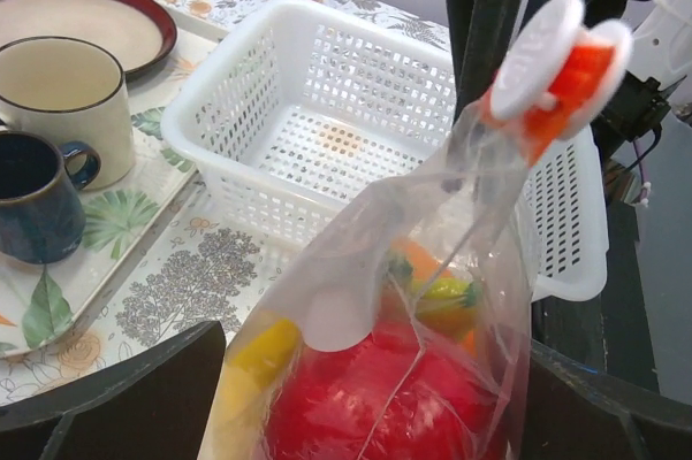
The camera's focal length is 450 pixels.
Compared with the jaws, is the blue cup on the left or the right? To bring the tool in line with the blue cup, nudge it left.
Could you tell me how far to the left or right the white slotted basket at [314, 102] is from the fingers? I need to move sideways to line up with the white slotted basket, and the move is 5.1 centimeters to the left.
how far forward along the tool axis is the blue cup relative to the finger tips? Ignoring sideways offset, the blue cup is ahead of the fingertips along the gripper's axis by 13.8 centimeters.
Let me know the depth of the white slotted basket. Seen from the camera, the white slotted basket lies at a depth of 51.5 centimeters.
